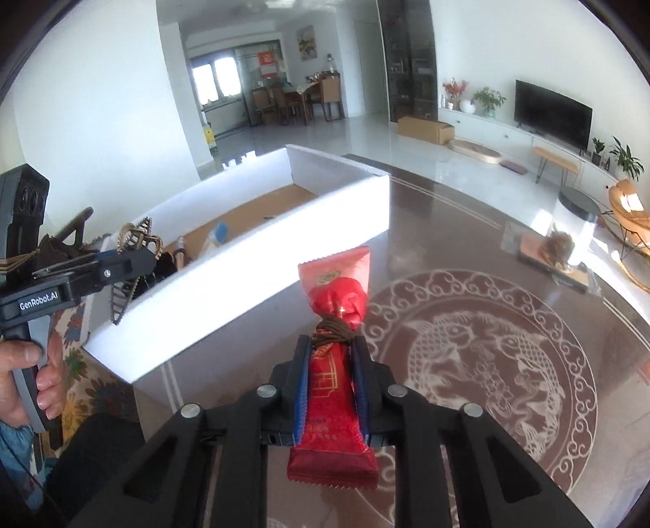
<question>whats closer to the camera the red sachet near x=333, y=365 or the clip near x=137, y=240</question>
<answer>the red sachet</answer>
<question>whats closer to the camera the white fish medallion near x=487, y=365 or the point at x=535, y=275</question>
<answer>the white fish medallion near x=487, y=365</answer>
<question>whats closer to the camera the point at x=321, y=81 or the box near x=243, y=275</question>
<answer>the box near x=243, y=275</answer>
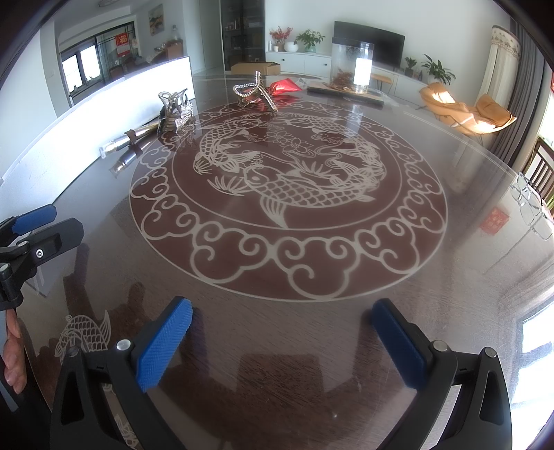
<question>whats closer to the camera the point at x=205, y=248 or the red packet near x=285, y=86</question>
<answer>the point at x=205, y=248</answer>
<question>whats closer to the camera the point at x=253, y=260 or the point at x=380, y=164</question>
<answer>the point at x=253, y=260</answer>
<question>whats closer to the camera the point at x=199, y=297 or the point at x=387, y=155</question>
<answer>the point at x=199, y=297</answer>
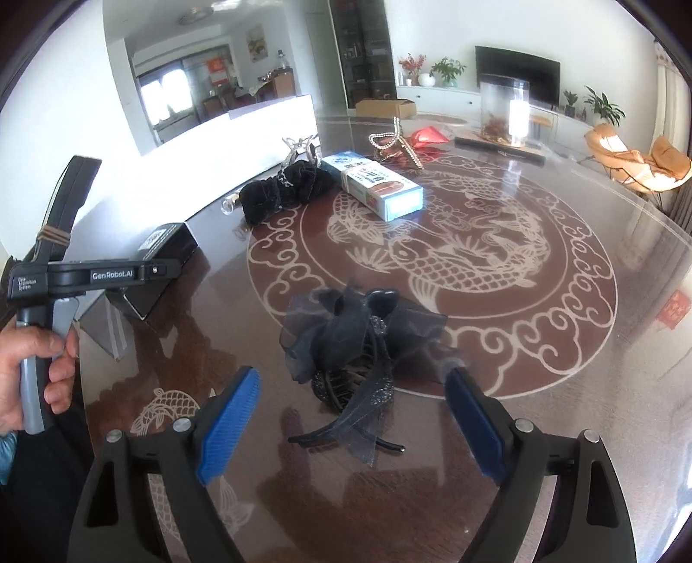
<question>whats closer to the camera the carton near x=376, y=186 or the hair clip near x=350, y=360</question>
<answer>the hair clip</answer>
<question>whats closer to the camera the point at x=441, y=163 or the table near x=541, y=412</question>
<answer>the table near x=541, y=412</answer>
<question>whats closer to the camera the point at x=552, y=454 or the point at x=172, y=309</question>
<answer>the point at x=552, y=454</answer>
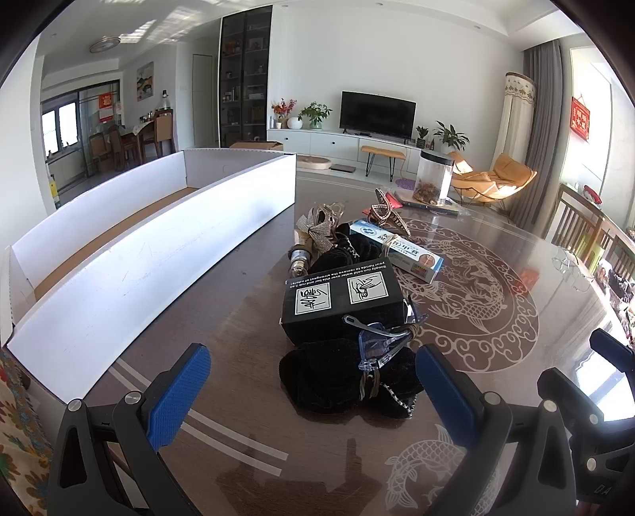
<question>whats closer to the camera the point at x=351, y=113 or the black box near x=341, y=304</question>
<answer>the black box near x=341, y=304</answer>
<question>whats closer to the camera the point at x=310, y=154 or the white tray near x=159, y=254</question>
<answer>the white tray near x=159, y=254</answer>
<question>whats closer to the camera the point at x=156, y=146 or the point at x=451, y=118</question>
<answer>the point at x=451, y=118</answer>
